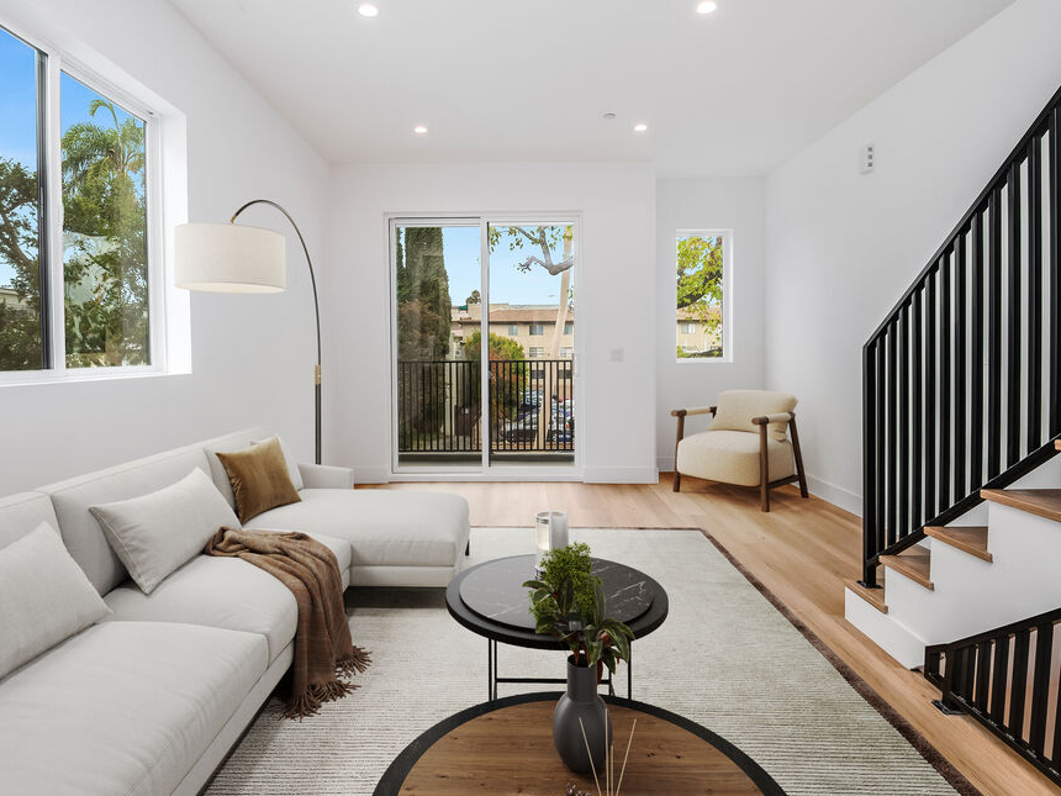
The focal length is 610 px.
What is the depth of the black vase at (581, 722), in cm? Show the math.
Opposite edges: (575, 656), (575, 773)
True size ≈ 22.6 cm
Size in pixels = 773 − 656 = 117 px
Depth = focal length × true size ÷ size in pixels = 610 × 22.6 ÷ 117 = 117.8 cm
